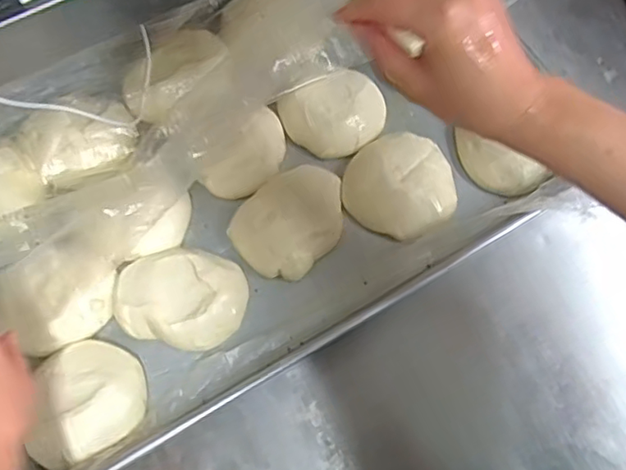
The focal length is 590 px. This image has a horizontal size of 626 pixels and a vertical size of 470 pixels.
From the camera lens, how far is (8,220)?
0.519 m

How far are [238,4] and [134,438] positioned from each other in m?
0.459

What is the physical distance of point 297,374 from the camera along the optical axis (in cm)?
53.6

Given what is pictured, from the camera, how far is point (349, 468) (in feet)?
1.699

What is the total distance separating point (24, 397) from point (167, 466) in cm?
15.1

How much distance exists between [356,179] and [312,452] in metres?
0.256

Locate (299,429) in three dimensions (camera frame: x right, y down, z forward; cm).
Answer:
(-1.2, 17.2, 52.2)

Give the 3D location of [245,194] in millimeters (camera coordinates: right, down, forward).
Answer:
(-67, -41, 596)

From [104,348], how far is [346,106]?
323 millimetres

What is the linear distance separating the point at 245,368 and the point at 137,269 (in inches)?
5.45

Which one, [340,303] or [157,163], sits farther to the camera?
[340,303]

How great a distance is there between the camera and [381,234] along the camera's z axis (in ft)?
1.878

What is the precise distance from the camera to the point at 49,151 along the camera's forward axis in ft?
1.963

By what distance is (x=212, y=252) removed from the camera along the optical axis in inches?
22.75

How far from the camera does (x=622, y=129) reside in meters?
0.326

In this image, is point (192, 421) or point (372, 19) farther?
point (192, 421)

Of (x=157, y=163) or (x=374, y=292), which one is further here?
(x=374, y=292)

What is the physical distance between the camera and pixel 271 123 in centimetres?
60.9

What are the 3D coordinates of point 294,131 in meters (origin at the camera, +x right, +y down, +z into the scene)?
(-0.019, -0.107, 0.611)

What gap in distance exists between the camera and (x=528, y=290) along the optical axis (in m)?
0.552

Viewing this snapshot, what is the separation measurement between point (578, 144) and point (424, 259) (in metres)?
0.244
